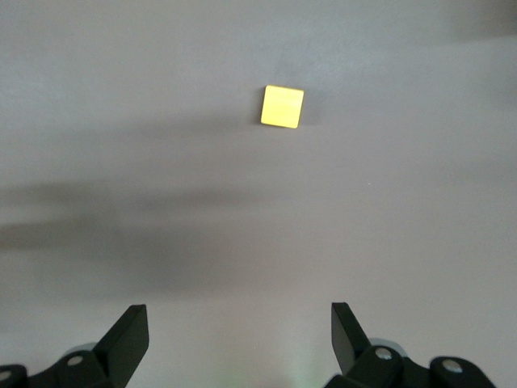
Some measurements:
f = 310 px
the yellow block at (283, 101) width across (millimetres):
49
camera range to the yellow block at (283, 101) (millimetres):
414
